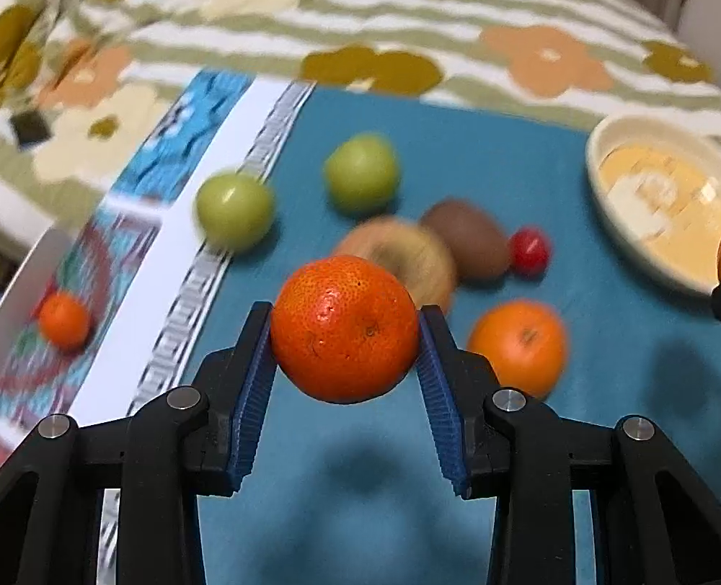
<question>Tell me whether the spot at (137, 171) is closer to the camera than the spot at (673, 14).</question>
<answer>Yes</answer>
<question>Tell me the distance between the camera and the spot at (494, 281). Round it. Reply in plain English.</question>
<answer>It's 29 cm away.</answer>
<question>What's nearer the camera in this picture, the spot at (281, 148) or the spot at (67, 201)? Reply in plain English.</question>
<answer>The spot at (281, 148) is closer.</answer>
<question>Of the spot at (330, 104) and the spot at (343, 27), which is a longer way from the camera? Reply in plain English.</question>
<answer>The spot at (343, 27) sits farther back.</answer>
